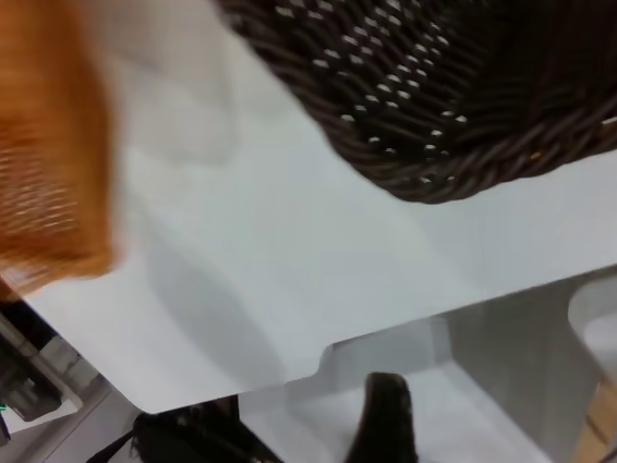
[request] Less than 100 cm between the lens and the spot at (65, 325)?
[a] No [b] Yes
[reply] [b] Yes
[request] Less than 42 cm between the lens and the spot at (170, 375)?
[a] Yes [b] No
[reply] [b] No
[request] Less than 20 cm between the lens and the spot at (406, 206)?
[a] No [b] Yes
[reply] [a] No
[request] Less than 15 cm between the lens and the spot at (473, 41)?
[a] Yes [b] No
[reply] [b] No
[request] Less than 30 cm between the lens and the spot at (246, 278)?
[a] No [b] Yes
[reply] [a] No
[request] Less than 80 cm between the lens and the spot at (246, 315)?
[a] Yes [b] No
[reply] [a] Yes
